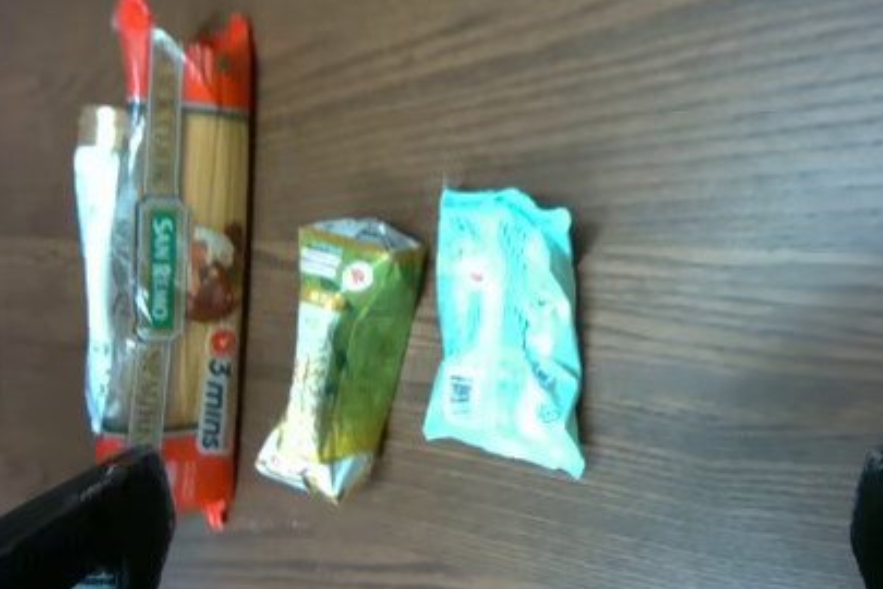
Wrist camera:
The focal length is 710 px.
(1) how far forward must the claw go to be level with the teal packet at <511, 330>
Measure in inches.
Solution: 8.0
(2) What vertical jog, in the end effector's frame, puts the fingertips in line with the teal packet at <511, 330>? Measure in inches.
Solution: down by 4.2
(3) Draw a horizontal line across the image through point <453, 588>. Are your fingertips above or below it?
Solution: above
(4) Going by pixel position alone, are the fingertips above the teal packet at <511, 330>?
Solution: no
